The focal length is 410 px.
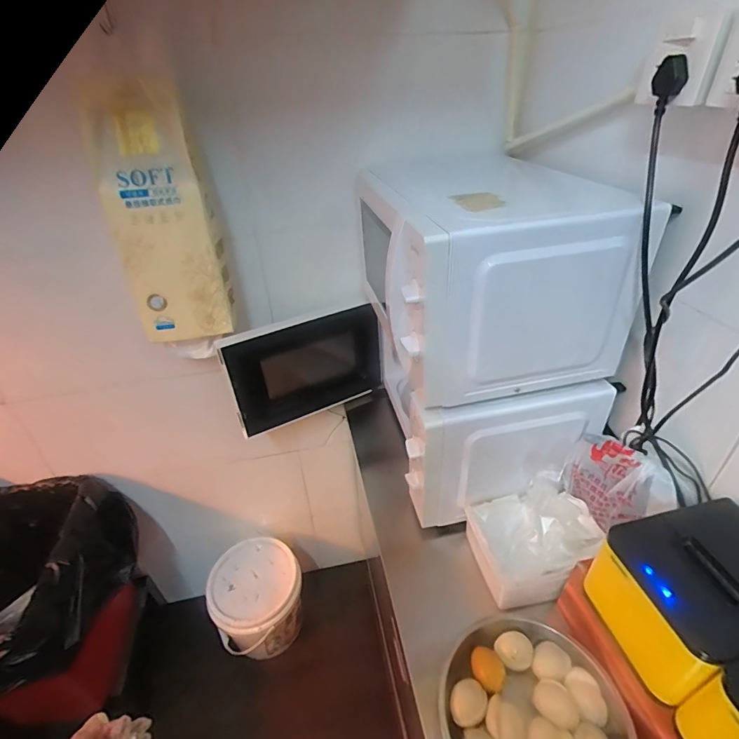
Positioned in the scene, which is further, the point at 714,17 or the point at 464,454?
the point at 464,454

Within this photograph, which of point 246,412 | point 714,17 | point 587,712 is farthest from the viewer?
point 246,412

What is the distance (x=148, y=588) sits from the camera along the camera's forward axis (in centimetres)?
139.2

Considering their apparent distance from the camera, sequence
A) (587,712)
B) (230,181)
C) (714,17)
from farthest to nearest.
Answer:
(230,181)
(587,712)
(714,17)

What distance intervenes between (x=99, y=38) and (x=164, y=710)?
149.5 cm

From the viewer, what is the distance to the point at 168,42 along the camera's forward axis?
60.6 centimetres

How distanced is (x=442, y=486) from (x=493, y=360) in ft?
0.769

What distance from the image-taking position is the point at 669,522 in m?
0.455

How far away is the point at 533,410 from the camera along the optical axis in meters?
0.612

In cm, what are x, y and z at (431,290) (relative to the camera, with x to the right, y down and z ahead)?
(7.1, -9.1, 47.4)

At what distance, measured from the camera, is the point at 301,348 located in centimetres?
91.2

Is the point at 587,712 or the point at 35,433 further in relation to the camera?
the point at 35,433

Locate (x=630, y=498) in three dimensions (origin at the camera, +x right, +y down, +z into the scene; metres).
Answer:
(0.353, 0.175, 0.557)

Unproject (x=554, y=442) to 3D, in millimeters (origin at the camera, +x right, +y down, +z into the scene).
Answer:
(292, 115, 648)

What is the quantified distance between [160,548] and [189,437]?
1.381ft

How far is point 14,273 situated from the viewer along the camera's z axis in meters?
0.514

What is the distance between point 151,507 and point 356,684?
34.18 inches

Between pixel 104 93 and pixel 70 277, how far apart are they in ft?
0.968

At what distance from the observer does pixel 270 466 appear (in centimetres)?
124.9

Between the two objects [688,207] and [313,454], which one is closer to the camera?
[688,207]

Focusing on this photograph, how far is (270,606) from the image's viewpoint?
120.2 centimetres

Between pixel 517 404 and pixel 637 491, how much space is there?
0.186m

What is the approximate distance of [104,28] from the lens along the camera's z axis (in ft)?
1.979
